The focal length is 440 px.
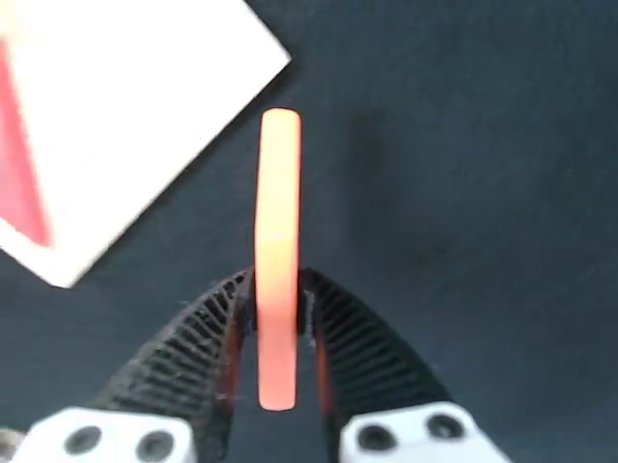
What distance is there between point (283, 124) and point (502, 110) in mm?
77

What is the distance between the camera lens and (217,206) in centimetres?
16.0

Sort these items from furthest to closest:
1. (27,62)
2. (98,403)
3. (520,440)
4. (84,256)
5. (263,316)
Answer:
(520,440), (84,256), (27,62), (263,316), (98,403)

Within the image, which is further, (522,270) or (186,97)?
(522,270)

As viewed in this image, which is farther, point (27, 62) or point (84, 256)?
point (84, 256)

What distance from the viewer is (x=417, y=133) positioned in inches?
5.89

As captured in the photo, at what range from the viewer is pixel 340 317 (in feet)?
0.35

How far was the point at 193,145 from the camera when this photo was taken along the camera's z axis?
14.8 cm

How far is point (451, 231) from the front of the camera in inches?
6.54

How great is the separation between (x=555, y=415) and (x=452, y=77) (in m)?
0.17

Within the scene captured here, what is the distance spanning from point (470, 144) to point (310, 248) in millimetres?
68

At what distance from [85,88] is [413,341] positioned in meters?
0.16

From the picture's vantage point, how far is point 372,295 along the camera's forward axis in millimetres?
178

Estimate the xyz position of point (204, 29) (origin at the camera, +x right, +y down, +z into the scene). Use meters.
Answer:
(-0.030, -0.059, 0.134)

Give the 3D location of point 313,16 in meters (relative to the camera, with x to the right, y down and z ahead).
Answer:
(0.003, -0.063, 0.134)

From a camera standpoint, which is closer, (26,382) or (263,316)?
(263,316)

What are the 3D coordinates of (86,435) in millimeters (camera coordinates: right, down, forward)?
(-37, 36, 75)

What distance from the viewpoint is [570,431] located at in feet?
0.70

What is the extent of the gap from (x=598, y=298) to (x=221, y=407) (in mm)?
166

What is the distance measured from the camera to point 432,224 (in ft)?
0.54

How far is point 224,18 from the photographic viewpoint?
5.21 inches

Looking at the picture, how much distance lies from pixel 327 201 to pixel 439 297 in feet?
0.21

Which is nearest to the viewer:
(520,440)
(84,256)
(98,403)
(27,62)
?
(98,403)
